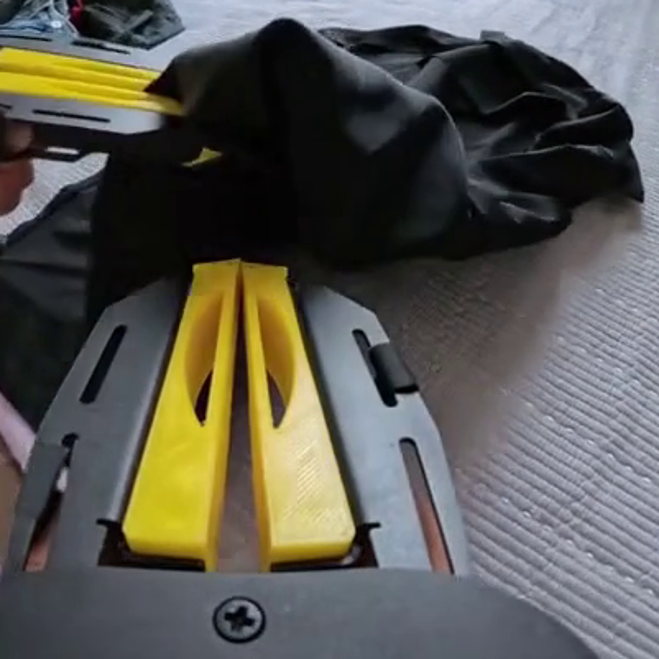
1. depth from camera for the point at (418, 285)
roughly 41.7 centimeters
2. What's the depth to the point at (232, 23)?
roughly 79.3 centimeters
3. Tell me the distance between the camera and the point at (564, 331).
roughly 39.0 centimeters
4. does the point at (493, 483) sit further than 66 centimeters away from the lens
Return a boolean.
false
5. At what distance from the camera does the point at (518, 10) appear?
roughly 79.6 centimeters
